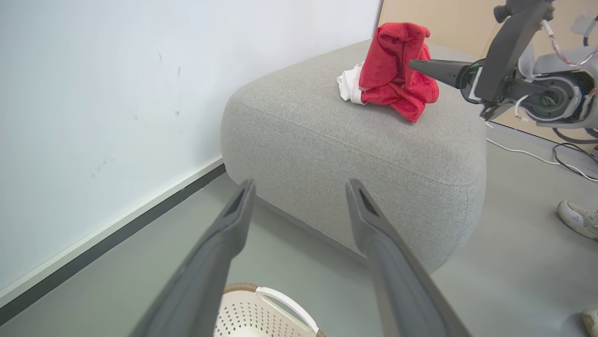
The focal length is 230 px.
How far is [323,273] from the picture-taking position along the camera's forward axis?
21.32 inches

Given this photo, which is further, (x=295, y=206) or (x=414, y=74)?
(x=295, y=206)

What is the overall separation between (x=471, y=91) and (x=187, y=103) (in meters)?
0.57

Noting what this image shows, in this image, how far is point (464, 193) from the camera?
1.134ft

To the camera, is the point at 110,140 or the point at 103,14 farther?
the point at 110,140

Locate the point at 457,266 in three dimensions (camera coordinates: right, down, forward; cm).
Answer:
(40.0, 22.3, 56.4)

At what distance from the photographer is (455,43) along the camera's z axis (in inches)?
39.88

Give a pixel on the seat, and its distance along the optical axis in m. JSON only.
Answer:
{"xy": [355, 150], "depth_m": 0.388}

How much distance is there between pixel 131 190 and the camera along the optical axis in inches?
20.44

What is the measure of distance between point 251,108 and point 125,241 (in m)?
0.46

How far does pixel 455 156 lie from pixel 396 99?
13.9cm

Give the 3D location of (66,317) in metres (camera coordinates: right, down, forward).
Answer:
(-0.470, 0.276, 0.408)

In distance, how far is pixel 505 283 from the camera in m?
0.53

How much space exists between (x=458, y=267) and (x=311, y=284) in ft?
1.25

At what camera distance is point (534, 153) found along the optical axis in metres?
1.01

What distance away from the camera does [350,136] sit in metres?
0.40

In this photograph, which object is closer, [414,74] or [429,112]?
[414,74]

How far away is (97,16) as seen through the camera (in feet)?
1.13
